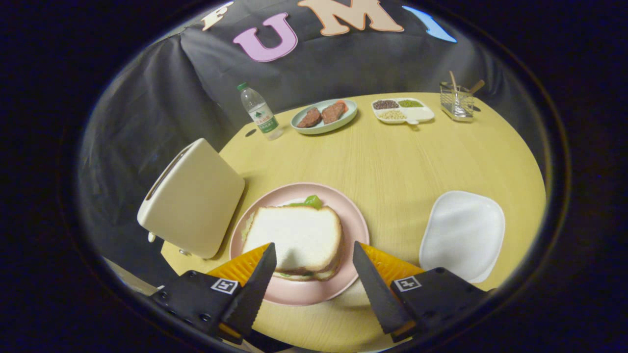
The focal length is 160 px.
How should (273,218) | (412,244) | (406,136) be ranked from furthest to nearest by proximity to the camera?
(406,136) > (273,218) > (412,244)

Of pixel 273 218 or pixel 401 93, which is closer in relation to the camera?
pixel 273 218

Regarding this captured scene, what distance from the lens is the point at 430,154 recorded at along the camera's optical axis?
0.878 feet

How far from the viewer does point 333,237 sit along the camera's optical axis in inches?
7.49

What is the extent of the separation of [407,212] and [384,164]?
0.12 m

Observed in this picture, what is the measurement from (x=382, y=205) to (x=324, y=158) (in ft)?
0.59

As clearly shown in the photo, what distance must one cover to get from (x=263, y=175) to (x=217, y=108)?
784mm

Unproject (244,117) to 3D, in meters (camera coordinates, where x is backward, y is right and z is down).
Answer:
(-0.806, -0.437, -0.444)

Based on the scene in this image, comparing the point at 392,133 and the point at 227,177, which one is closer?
the point at 227,177

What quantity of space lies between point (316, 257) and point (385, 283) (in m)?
0.12

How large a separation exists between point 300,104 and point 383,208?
691mm

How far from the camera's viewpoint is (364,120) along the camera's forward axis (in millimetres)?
404

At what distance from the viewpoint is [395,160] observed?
288 millimetres

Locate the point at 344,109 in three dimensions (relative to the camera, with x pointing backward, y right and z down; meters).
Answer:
(-0.454, 0.084, -0.267)

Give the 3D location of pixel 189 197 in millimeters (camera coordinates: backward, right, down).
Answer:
(-200, -211, 28)

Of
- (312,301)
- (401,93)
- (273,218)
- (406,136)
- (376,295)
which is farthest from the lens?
(401,93)

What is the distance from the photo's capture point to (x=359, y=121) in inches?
15.94

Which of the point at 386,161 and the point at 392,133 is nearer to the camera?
the point at 386,161

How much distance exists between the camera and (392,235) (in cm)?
19.8

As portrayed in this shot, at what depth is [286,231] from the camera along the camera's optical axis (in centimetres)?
21.2

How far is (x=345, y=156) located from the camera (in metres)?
0.34

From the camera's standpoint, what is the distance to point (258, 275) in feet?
0.29

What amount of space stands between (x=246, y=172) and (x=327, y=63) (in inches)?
22.86
